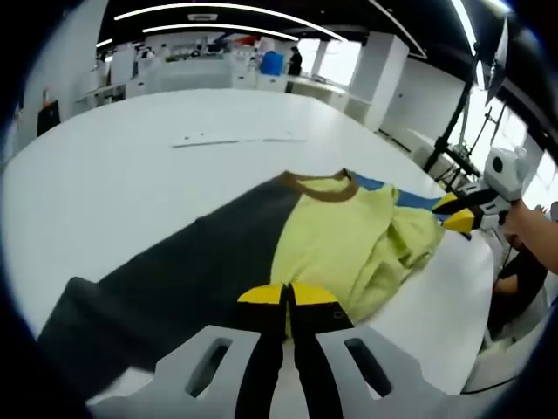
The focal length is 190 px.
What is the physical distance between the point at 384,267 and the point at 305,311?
0.098m

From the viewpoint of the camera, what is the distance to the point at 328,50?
3.986m

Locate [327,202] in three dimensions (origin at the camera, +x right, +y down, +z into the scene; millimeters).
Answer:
(57, -6, 251)

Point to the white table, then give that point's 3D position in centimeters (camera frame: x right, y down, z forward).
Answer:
(131, 166), at (-24.8, -6.3, 21.3)

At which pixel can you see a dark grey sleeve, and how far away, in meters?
[174,279], 0.128 meters

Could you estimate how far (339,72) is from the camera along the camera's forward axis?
399.0 cm

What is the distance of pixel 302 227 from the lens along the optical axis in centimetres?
20.6

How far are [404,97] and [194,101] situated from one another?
4.886 meters

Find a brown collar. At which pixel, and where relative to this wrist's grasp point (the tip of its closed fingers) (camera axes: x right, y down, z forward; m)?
(318,188), offset (0.050, -0.077, 0.144)

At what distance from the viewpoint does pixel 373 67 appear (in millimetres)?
2875

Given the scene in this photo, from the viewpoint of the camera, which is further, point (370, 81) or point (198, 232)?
point (370, 81)

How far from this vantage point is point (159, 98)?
1.659 ft

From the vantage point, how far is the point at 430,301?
162mm

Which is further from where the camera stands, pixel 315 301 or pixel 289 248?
pixel 289 248

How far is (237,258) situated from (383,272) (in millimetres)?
131

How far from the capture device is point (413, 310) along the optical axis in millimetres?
152

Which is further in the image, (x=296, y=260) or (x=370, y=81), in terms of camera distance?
(x=370, y=81)

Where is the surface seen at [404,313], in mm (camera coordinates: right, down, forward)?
(133, 120, 149)

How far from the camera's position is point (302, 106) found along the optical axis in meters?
0.678

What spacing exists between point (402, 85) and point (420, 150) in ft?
10.753
